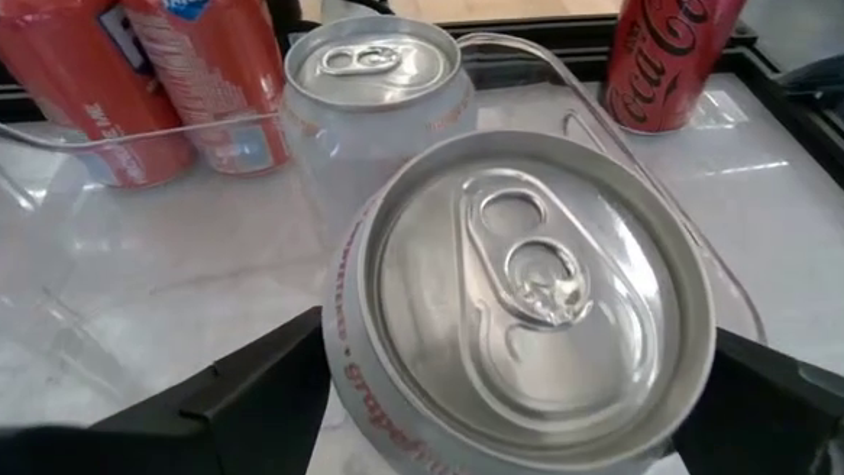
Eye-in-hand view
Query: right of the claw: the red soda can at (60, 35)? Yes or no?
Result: No
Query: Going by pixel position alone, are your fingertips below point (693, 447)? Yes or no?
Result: No.
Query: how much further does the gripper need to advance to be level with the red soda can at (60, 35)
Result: Something like 0.144 m.
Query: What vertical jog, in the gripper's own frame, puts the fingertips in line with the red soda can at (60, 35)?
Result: You'd move 0.074 m up.
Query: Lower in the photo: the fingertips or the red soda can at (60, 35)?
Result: The fingertips are lower in the photo.
